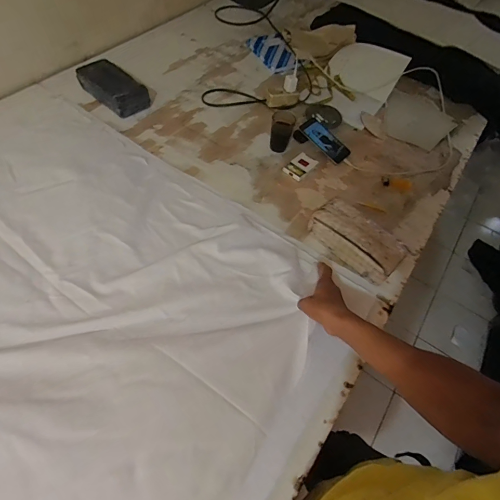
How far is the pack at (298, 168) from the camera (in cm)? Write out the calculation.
Endpoints: (282, 170), (318, 162)
Actual span ~ 10.3 cm
Span in pixels = sqrt((318 - 282)**2 + (170 - 162)**2) = 37 px
Focal length ~ 330 px
Depth = focal length * actual span / span in pixels = 330 * 10.3 / 37 = 91.9 cm
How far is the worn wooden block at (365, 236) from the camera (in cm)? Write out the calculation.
Endpoints: (316, 210), (395, 269)
Actual span ~ 23.2 cm
Span in pixels = sqrt((395 - 316)**2 + (269 - 210)**2) = 99 px
Depth = focal length * actual span / span in pixels = 330 * 23.2 / 99 = 77.3 cm
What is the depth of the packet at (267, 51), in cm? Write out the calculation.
Endpoints: (258, 36), (290, 70)
Actual span ~ 17.4 cm
Span in pixels = sqrt((290 - 258)**2 + (70 - 36)**2) = 47 px
Depth = focal length * actual span / span in pixels = 330 * 17.4 / 47 = 122.2 cm
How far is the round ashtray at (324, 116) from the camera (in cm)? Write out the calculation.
Endpoints: (307, 107), (341, 122)
Actual span ~ 12.3 cm
Span in pixels = sqrt((341 - 307)**2 + (122 - 107)**2) = 37 px
Depth = focal length * actual span / span in pixels = 330 * 12.3 / 37 = 109.7 cm
